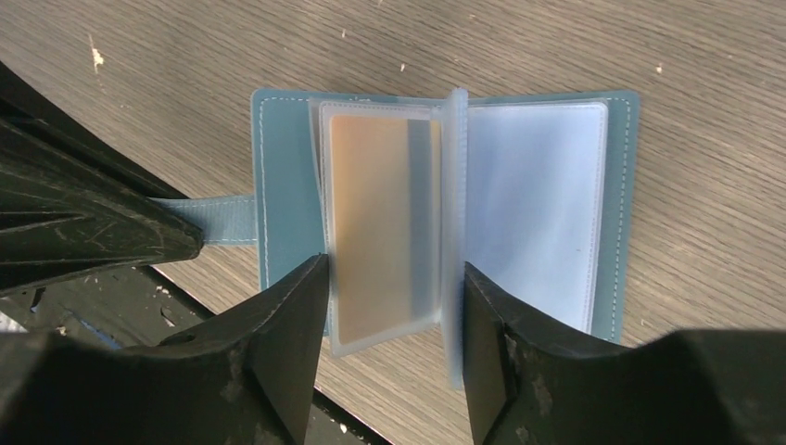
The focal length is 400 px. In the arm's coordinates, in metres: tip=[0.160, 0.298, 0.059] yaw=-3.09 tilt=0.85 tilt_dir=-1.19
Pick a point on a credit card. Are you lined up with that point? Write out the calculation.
Credit card: at (371, 232)
Where the gripper would land if lowered straight down: (394, 265)
Offset right in the image ≈ -0.007 m
Offset up in the image ≈ 0.014 m
Image right, in the arm's axes = (cos(yaw), sin(yaw)) = (cos(-3.09), sin(-3.09)) = (-0.999, -0.052)
Image up, in the arm's axes = (-sin(yaw), cos(yaw)) = (0.052, -0.999)
Move = offset right × image right + offset up × image up = -0.007 × (-0.999, -0.052) + 0.014 × (0.052, -0.999) = (0.008, -0.014) m
Target = tip + move = (0.160, 0.298) + (0.008, -0.014) = (0.168, 0.284) m
Distance to move = √(0.008² + (-0.014)²) = 0.016 m
Lined up (within 0.02 m)? 0.016 < 0.02, so yes
